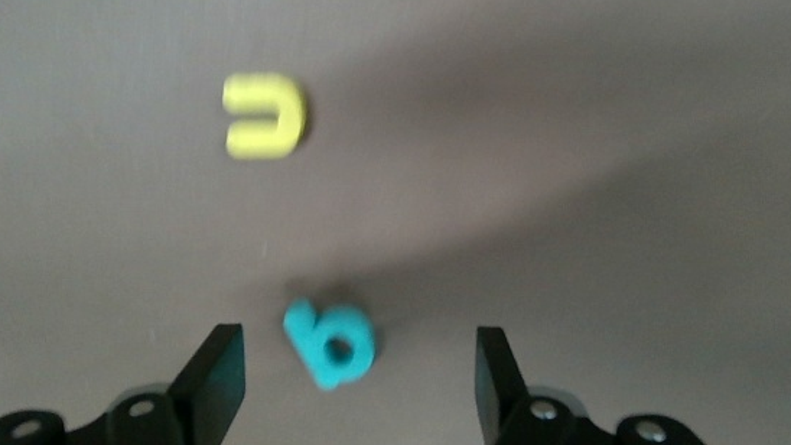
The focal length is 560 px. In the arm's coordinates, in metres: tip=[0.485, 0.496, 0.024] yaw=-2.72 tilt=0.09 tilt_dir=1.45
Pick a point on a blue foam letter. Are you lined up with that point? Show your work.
Blue foam letter: pixel (334, 341)
Where the gripper would land: (372, 302)
Gap right in the picture ~ -0.013 m
Gap up in the picture ~ -0.013 m
Picture right, in the arm's axes = (cos(yaw), sin(yaw)) = (cos(-2.72), sin(-2.72)) = (-0.912, -0.409)
Picture up, in the arm's axes = (-sin(yaw), cos(yaw)) = (0.409, -0.912)
Move = gap right * picture right + gap up * picture up = -0.013 * (-0.912, -0.409) + (-0.013) * (0.409, -0.912) = (0.007, 0.017) m
New position = tip + move = (0.485, 0.496) + (0.007, 0.017) = (0.492, 0.513) m
Length of the move = sqrt(0.007**2 + 0.017**2) = 0.018 m
Lined up (within 0.02 m)? 0.018 < 0.02, so yes
